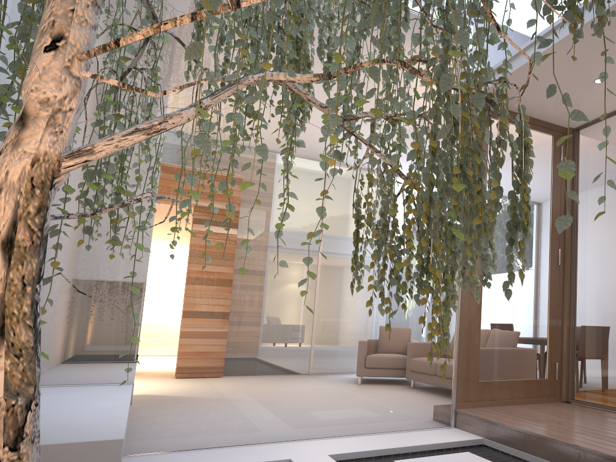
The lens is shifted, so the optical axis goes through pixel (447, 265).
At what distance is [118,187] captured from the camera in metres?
1.59

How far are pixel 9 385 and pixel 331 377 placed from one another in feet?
8.78

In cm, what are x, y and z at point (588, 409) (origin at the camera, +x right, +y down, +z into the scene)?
(110, 114, 397)

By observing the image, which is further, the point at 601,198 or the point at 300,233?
the point at 300,233

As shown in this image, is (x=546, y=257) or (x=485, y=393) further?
(x=546, y=257)

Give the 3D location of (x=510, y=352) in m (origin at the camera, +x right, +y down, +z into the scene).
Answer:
(0.50, 0.71, 4.14)

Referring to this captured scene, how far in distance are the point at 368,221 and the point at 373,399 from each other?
80.0 inches

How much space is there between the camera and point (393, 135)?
0.87m

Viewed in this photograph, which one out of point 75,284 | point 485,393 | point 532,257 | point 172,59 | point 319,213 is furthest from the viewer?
point 532,257

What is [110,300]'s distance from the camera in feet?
9.08

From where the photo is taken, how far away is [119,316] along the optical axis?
2.78m

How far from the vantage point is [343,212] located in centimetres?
349

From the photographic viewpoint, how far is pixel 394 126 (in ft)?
5.23

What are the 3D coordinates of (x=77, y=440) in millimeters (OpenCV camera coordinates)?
(-1098, 522, 1504)

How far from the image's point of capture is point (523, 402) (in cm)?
415

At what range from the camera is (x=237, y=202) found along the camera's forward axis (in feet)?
10.3

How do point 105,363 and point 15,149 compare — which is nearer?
point 15,149

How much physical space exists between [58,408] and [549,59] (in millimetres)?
3316

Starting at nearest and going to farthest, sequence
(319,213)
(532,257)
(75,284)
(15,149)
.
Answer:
(15,149) < (319,213) < (75,284) < (532,257)

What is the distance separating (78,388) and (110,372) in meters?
0.19

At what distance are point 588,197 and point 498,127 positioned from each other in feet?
11.4

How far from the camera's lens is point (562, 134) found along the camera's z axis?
462cm

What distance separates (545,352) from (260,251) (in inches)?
97.2
